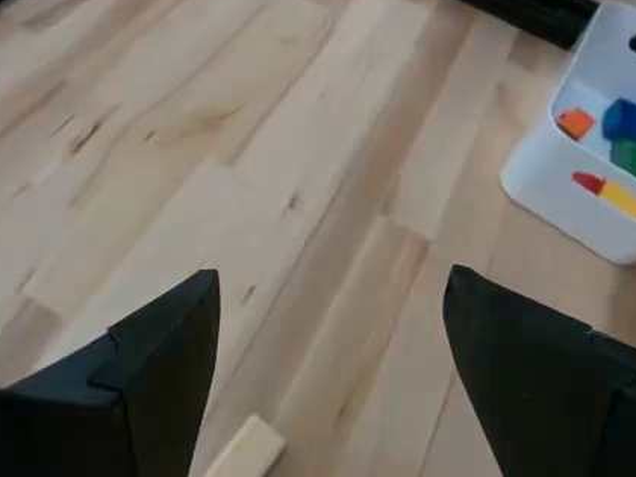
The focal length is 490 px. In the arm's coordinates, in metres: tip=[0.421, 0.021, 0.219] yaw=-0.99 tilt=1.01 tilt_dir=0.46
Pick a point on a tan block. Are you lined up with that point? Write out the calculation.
Tan block: at (247, 452)
Going straight down, the gripper lands at: (235, 464)
Gap right in the picture ≈ 0.007 m
Gap up in the picture ≈ 0.007 m
Picture right, in the arm's axes = (cos(yaw), sin(yaw)) = (cos(-0.99), sin(-0.99)) = (0.549, -0.836)
Picture up, in the arm's axes = (-sin(yaw), cos(yaw)) = (0.836, 0.549)
Move = gap right * picture right + gap up * picture up = 0.007 * (0.549, -0.836) + 0.007 * (0.836, 0.549) = (0.010, -0.002) m
New position = tip + move = (0.421, 0.021) + (0.010, -0.002) = (0.431, 0.019) m
Length of the move = sqrt(0.010^2 + (-0.002)^2) = 0.010 m
Lined up (within 0.02 m)? 0.010 < 0.02, so yes
